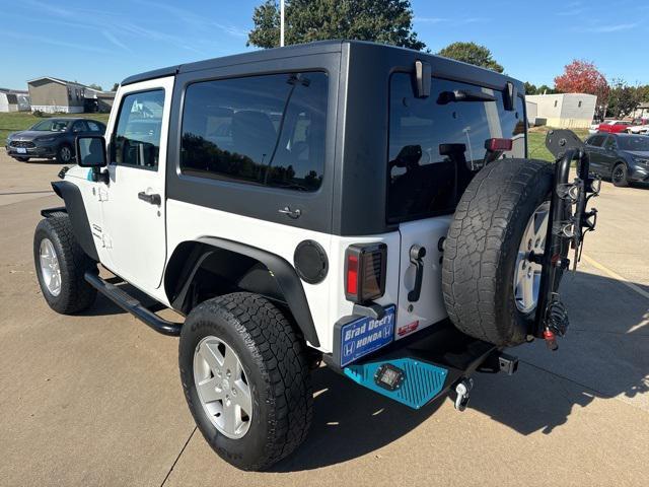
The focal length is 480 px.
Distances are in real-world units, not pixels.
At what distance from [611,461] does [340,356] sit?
6.00ft

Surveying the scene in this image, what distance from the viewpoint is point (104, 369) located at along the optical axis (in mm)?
3465

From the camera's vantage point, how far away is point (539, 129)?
41.5 metres

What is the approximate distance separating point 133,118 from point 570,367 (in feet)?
12.5

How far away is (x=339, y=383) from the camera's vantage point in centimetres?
341

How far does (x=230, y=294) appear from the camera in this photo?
2523 millimetres

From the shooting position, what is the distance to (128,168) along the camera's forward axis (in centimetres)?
335

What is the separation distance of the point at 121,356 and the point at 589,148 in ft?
55.6

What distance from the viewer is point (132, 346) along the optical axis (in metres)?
3.84

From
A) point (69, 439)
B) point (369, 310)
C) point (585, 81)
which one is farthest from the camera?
point (585, 81)

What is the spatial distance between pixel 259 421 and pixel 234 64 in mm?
1810

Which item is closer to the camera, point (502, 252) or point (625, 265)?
point (502, 252)

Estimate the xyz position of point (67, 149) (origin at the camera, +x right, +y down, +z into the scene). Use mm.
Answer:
(-9167, -3345, 17078)

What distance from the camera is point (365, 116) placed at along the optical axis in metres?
2.01

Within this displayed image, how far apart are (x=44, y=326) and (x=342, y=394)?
2.70 meters

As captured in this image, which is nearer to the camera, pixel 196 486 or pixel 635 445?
pixel 196 486

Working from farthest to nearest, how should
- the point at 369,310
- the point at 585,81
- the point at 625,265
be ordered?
the point at 585,81
the point at 625,265
the point at 369,310

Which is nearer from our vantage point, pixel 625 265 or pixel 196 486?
pixel 196 486

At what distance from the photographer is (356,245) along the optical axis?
202cm

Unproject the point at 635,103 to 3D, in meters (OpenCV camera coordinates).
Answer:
(42.30, -18.98, 65.19)

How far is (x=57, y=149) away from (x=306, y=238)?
17459 millimetres

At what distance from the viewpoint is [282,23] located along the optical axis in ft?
53.1

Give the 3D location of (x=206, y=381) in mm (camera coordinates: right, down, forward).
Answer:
(-651, 763, 2641)
